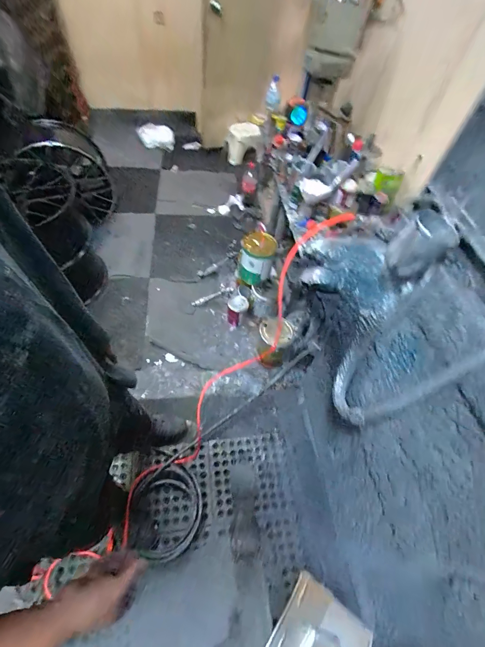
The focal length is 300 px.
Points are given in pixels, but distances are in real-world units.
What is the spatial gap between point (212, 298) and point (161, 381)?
544 millimetres

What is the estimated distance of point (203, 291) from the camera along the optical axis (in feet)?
5.631

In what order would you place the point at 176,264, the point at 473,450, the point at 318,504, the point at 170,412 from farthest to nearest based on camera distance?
the point at 176,264 → the point at 170,412 → the point at 318,504 → the point at 473,450

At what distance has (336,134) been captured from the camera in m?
1.322

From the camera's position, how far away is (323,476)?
1176 millimetres

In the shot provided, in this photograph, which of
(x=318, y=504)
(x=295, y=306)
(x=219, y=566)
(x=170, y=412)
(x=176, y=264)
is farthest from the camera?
(x=176, y=264)

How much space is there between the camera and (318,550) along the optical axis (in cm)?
105.1

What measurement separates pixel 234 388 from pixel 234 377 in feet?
0.166

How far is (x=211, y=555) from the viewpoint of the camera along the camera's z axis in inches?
41.35

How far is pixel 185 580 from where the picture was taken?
1006 millimetres

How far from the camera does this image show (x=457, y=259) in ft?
1.837

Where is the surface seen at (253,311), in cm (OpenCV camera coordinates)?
(5.7, -6.0, 154.1)

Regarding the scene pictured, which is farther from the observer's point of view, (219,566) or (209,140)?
(209,140)

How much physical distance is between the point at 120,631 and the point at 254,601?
16.56 inches

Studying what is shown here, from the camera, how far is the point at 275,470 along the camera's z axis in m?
1.237

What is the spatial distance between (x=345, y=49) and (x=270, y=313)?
1218 millimetres

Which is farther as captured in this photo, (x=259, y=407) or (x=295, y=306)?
(x=295, y=306)

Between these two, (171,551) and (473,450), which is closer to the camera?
(473,450)

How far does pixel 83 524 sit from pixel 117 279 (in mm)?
1159

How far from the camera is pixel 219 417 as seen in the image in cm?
132.7

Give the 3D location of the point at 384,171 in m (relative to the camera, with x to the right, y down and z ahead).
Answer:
(0.623, -0.666, 1.326)

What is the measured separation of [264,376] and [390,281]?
829mm

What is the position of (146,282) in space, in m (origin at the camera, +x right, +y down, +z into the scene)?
(-0.548, -0.235, 1.720)
